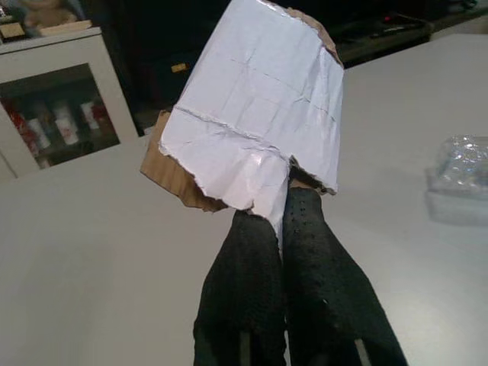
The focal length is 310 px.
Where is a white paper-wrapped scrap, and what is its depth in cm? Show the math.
Position in the image: (260, 103)
Endpoints: (193, 72), (338, 156)
Span in the image = sqrt((338 - 193)^2 + (156 - 72)^2) = 168 px
Real span ≈ 6.2 cm
Depth = focal length * real span / span in the image = 310 * 6.2 / 168 = 11.4 cm
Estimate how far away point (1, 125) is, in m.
0.831
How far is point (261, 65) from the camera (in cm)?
11.7
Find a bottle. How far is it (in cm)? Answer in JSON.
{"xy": [12, 30], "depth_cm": 84.6}
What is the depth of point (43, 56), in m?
0.833
